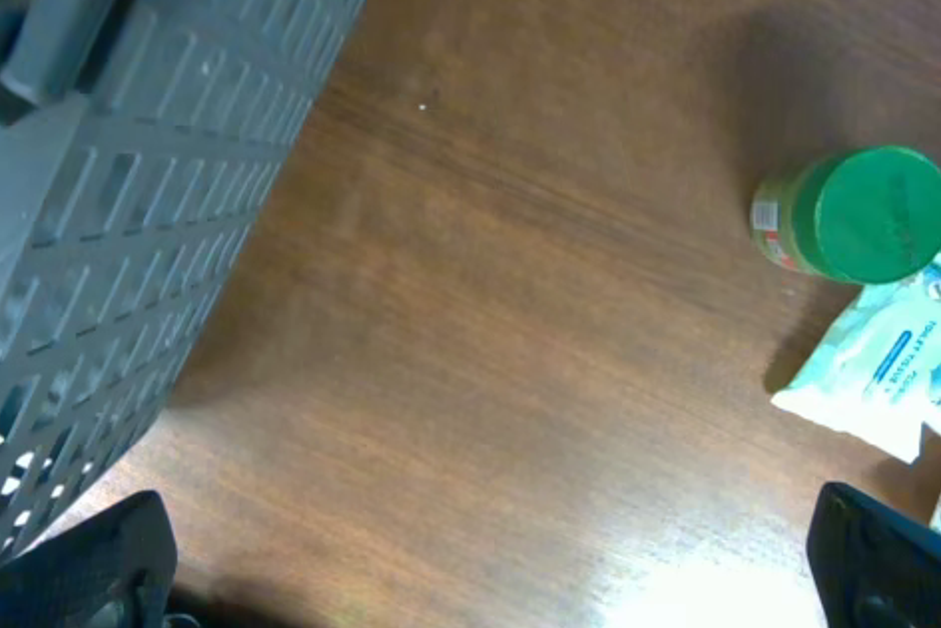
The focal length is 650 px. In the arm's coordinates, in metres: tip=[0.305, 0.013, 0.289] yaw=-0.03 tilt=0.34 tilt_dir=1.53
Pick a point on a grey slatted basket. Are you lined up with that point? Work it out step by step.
Grey slatted basket: pixel (58, 216)
Where the gripper would land: (494, 295)
Error right in the image: about -0.110 m
Error up in the image: about 0.045 m
Image right, in the arm's axes = (cos(yaw), sin(yaw)) = (cos(-0.03), sin(-0.03)) = (1.000, -0.030)
Image up, in the arm's axes = (-sin(yaw), cos(yaw)) = (0.030, 1.000)
Move = error right * image right + error up * image up = -0.110 * (1.000, -0.030) + 0.045 * (0.030, 1.000) = (-0.109, 0.048) m
Target = tip + move = (0.305, 0.013) + (-0.109, 0.048) = (0.196, 0.061) m
Length of the move = sqrt((-0.109)^2 + 0.048^2) = 0.119 m
Lined up (within 0.02 m)? 0.119 >= 0.02, so no
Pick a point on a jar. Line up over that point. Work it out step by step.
Jar: pixel (864, 216)
Where the gripper would land: (494, 295)
Error right in the image: about 0.175 m
Error up in the image: about 0.049 m
Image right, in the arm's axes = (cos(yaw), sin(yaw)) = (cos(-0.03), sin(-0.03)) = (1.000, -0.030)
Image up, in the arm's axes = (-sin(yaw), cos(yaw)) = (0.030, 1.000)
Move = error right * image right + error up * image up = 0.175 * (1.000, -0.030) + 0.049 * (0.030, 1.000) = (0.176, 0.044) m
Target = tip + move = (0.305, 0.013) + (0.176, 0.044) = (0.481, 0.057) m
Length of the move = sqrt(0.176^2 + 0.044^2) = 0.181 m
Lined up to begin with (within 0.02 m)? 0.181 >= 0.02, so no
